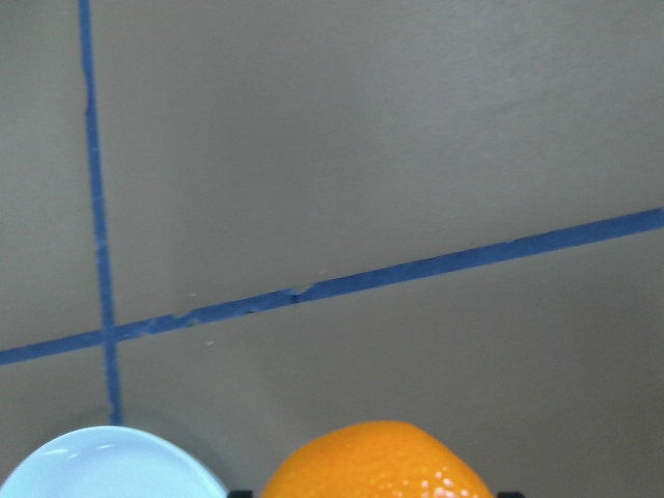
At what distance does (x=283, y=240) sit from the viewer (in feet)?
0.94

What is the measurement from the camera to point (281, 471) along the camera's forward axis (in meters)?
0.15

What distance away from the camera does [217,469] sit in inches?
10.65

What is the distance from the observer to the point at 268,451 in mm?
265

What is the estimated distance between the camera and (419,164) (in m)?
0.27

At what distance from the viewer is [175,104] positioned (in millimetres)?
325

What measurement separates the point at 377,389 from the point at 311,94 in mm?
180

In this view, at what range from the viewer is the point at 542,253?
9.71 inches

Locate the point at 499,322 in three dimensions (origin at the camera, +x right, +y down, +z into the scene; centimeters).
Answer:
(8.5, 3.8, 24.6)

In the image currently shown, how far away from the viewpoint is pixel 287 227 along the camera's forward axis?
287 millimetres

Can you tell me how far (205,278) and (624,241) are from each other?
0.23 metres

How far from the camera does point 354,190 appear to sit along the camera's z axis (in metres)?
0.28

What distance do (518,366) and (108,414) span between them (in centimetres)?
24.3

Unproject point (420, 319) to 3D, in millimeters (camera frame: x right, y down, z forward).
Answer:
(47, 38, 257)

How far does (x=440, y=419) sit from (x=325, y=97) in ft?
0.65

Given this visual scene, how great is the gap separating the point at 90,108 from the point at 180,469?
253 millimetres

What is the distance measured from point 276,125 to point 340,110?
0.04 m

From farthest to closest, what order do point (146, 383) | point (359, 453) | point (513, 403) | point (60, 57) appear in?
point (60, 57)
point (146, 383)
point (513, 403)
point (359, 453)

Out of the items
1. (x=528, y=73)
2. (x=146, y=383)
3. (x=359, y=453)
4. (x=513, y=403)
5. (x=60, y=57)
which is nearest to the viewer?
(x=359, y=453)

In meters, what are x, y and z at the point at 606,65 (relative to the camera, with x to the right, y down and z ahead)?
(0.145, -0.097, 0.255)

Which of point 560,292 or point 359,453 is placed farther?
point 560,292

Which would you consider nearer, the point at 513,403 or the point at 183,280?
the point at 513,403

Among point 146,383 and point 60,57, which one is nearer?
point 146,383
